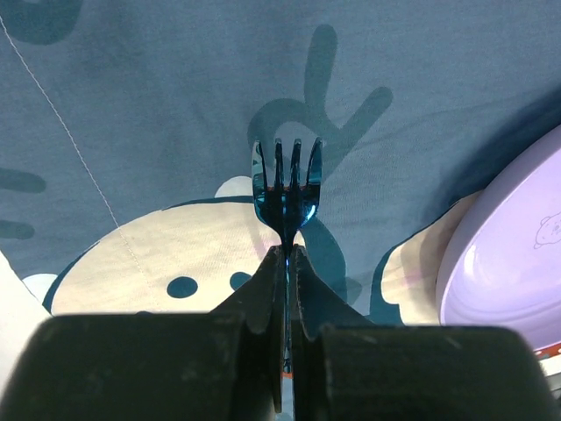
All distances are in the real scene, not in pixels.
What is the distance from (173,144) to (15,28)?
57 millimetres

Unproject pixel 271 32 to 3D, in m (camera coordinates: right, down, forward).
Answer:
(-0.005, -0.062, 0.118)

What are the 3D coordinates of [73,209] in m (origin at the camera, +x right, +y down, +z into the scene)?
(-0.087, -0.001, 0.139)

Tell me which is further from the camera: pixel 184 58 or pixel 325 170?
pixel 325 170

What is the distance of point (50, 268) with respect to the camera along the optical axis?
0.501ft

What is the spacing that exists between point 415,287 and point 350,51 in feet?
0.493

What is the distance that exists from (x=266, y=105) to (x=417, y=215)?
10.2 centimetres

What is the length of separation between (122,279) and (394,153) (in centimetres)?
14.2

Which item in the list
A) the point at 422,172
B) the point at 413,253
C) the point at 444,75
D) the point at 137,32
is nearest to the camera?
the point at 137,32

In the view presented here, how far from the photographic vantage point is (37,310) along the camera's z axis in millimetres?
165

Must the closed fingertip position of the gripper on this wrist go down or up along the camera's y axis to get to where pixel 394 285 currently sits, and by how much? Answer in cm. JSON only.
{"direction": "down", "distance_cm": 2.7}

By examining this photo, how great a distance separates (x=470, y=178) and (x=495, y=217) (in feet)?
0.111

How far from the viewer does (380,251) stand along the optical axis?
191 mm

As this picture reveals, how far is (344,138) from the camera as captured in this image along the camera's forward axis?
0.148m

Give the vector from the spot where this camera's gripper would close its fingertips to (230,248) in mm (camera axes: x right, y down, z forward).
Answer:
(-28, -1, 18)

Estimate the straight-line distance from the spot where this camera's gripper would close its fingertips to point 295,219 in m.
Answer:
0.027

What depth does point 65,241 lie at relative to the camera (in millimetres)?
147

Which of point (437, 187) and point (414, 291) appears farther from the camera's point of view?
point (414, 291)

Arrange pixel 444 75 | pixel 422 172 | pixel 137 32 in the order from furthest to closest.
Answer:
pixel 422 172 → pixel 444 75 → pixel 137 32

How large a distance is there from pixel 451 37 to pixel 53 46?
142mm

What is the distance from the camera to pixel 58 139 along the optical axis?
0.403 feet

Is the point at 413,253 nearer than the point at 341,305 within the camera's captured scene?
No

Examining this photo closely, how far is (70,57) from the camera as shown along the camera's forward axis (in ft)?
0.359

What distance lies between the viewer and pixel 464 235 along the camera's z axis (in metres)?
0.171

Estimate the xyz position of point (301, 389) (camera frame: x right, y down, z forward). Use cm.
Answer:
(0.3, 3.2, 6.1)

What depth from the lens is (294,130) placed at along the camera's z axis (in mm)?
141

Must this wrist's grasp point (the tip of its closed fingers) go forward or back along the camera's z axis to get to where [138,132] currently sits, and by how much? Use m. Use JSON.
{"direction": "back", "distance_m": 0.022}
